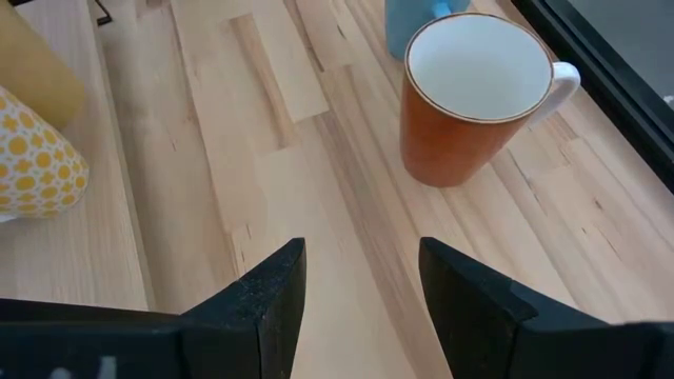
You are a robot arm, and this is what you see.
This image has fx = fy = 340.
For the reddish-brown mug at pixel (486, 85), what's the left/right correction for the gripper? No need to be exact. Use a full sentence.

The left-right offset of the reddish-brown mug at pixel (486, 85) with respect to the end effector is 0.08 m right.

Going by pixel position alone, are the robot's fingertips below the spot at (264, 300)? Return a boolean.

False.

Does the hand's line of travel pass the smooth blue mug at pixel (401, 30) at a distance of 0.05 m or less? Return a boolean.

false

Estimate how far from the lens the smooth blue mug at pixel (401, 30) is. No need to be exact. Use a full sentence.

From where the picture was taken, the smooth blue mug at pixel (401, 30) is about 0.34 m away.

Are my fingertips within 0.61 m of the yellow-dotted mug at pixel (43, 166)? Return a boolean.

true

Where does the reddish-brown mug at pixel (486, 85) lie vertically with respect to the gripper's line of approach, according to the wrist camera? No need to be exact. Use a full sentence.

In the wrist view, the vertical jog that puts the tool tip in line with the reddish-brown mug at pixel (486, 85) is 0.04 m up.

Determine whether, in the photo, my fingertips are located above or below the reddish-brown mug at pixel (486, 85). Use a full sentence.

In the photo, the fingertips are below the reddish-brown mug at pixel (486, 85).

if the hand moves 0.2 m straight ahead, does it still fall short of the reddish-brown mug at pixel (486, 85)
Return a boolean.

false

